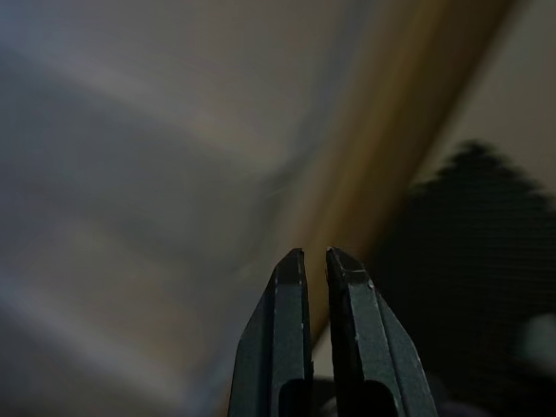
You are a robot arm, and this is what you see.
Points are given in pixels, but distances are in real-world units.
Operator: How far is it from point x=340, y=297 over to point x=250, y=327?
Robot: Close to 20 mm.
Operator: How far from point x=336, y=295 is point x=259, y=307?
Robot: Straight line: 17 mm.
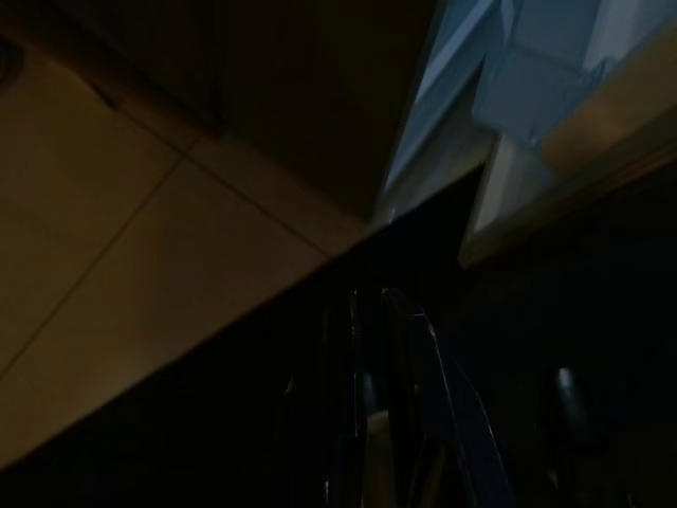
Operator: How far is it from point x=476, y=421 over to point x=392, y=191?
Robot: Close to 664 mm.
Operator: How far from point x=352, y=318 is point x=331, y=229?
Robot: Straight line: 637 mm.
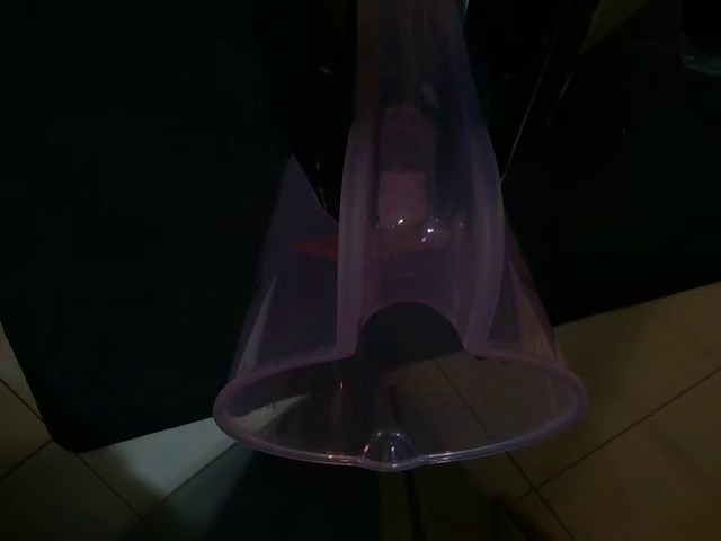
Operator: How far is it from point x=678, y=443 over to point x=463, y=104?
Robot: Close to 1022 mm.
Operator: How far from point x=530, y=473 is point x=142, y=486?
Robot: Straight line: 745 mm.
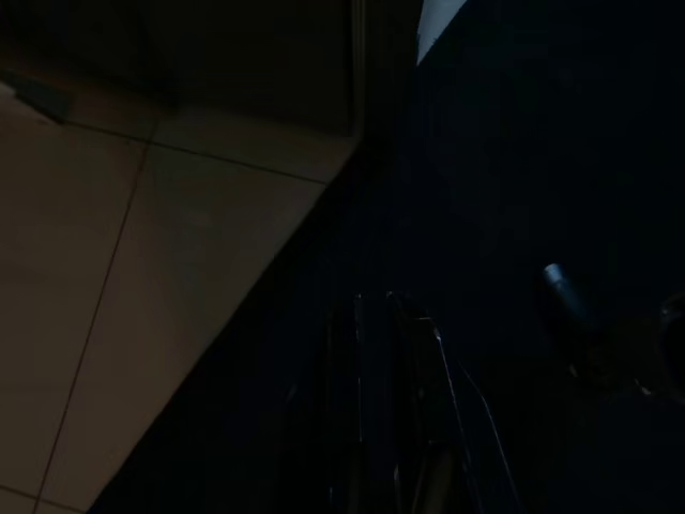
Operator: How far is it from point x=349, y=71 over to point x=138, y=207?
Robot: Close to 473 mm.
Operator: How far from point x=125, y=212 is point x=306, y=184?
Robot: Straight line: 330 mm.
